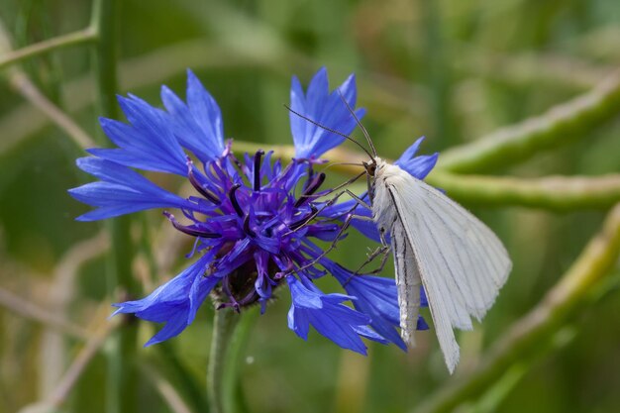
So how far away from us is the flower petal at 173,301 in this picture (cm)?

11.9 cm.

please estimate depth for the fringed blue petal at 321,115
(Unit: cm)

13.8 cm.

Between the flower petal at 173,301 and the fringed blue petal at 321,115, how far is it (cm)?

2.9 cm.

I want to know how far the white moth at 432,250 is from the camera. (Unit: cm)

13.2 cm.

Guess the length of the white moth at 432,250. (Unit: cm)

2.6 cm.

